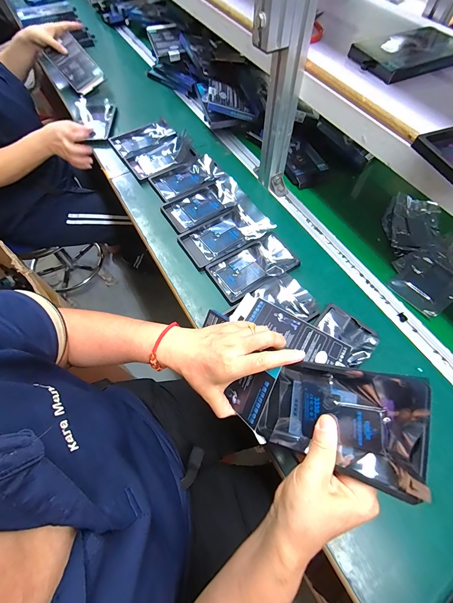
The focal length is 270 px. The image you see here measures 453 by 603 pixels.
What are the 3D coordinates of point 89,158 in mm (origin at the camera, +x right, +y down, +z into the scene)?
(-334, -349, 670)

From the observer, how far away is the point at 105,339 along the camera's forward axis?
0.36 meters

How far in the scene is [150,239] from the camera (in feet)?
1.83

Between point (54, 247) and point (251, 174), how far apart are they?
753mm

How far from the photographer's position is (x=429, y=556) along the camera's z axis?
34.4 centimetres

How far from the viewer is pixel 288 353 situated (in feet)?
0.98

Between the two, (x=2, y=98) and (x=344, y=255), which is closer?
(x=344, y=255)

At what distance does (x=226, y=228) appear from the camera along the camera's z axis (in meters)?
0.57

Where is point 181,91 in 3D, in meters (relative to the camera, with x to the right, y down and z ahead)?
(-0.134, -0.623, 0.816)

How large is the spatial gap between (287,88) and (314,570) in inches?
42.59

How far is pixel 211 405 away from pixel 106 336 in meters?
0.16

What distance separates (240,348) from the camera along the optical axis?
315 millimetres

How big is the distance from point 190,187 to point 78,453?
547 mm

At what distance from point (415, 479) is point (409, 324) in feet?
1.07

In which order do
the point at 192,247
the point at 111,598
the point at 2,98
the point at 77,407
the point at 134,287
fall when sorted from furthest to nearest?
the point at 134,287 → the point at 2,98 → the point at 192,247 → the point at 77,407 → the point at 111,598

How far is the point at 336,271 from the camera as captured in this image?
522 mm

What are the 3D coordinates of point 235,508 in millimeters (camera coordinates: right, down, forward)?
(17, 394, 521)

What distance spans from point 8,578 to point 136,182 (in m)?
0.66

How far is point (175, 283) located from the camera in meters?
0.51

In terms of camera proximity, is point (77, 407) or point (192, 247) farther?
point (192, 247)

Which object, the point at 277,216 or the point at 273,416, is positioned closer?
the point at 273,416

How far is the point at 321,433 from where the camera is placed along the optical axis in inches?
10.31

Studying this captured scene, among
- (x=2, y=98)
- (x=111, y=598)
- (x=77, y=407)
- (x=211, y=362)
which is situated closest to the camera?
(x=111, y=598)
